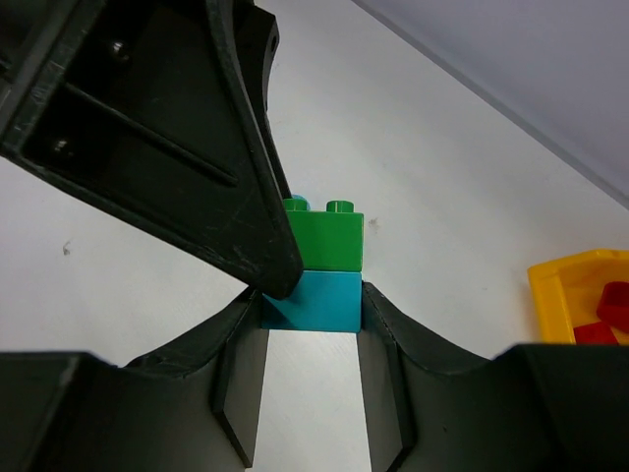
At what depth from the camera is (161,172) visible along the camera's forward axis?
11.0 centimetres

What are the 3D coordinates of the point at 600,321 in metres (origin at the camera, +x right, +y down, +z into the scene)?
(0.301, 0.090, 0.398)

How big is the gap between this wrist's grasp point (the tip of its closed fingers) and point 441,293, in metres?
0.30

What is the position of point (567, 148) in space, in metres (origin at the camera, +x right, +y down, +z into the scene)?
(0.345, -0.115, 0.516)

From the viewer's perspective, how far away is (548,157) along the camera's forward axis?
0.49m

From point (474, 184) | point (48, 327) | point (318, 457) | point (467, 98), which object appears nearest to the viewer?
point (318, 457)

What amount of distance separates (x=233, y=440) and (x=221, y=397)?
0.055 feet

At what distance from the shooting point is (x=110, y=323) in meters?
0.40

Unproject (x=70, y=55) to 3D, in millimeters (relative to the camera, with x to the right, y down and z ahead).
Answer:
(-58, -43, 93)

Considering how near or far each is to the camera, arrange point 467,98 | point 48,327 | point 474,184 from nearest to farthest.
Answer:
point 48,327 → point 474,184 → point 467,98

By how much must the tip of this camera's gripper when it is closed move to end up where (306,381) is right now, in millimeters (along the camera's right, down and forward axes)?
(-5, 122, 229)

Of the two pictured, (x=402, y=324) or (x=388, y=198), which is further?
(x=388, y=198)

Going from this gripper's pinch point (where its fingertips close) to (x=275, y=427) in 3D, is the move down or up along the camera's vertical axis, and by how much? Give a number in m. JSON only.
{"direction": "down", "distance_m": 0.159}

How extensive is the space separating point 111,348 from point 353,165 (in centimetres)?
34.2

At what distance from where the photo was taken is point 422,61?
57.4cm

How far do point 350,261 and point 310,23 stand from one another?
0.60 meters

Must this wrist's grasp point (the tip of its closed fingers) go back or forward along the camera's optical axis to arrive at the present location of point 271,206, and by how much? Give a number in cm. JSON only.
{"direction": "back", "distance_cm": 3.7}

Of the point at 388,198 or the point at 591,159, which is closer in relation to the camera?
the point at 388,198

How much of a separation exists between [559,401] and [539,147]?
1.841 ft

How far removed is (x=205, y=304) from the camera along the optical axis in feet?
1.35

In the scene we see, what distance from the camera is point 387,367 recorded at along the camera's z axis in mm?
78

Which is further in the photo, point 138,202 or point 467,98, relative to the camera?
point 467,98

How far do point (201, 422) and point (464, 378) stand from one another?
4.3 cm

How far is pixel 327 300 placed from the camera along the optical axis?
0.403 feet

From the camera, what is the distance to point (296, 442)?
0.35 m

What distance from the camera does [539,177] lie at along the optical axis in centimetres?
48.1

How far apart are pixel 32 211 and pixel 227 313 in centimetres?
47.4
